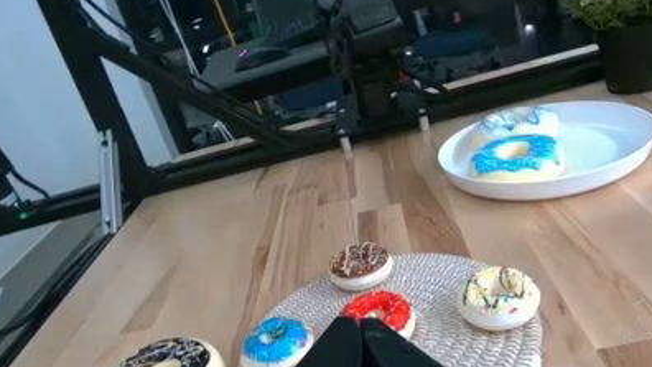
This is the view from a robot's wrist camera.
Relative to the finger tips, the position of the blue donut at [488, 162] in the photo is higher.
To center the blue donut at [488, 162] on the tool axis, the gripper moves 5.7 inches right and 1.6 inches down.
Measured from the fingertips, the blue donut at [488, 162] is 16.0 inches away.
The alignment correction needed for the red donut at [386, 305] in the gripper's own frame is 1.4 inches right and 3.8 inches down.
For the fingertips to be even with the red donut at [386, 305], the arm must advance 8.1 inches.
